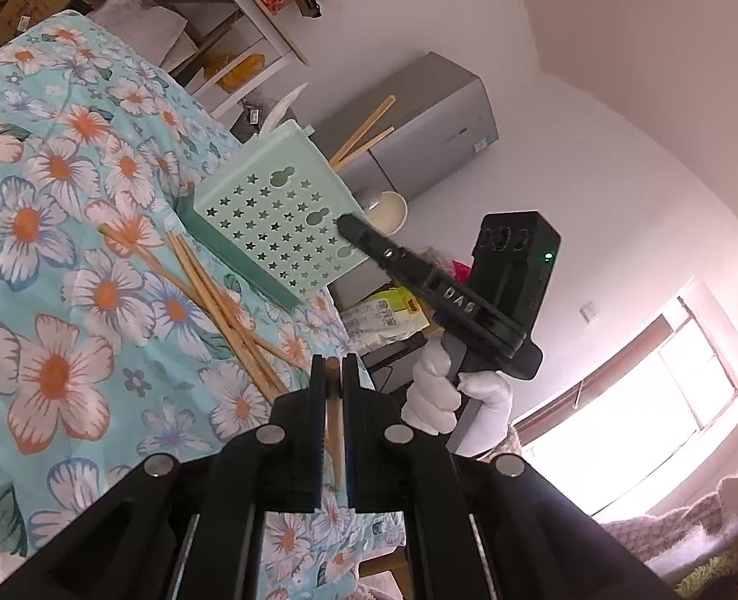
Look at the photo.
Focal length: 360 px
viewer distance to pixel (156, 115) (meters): 0.30
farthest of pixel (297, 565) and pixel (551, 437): pixel (551, 437)
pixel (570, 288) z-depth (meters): 1.87
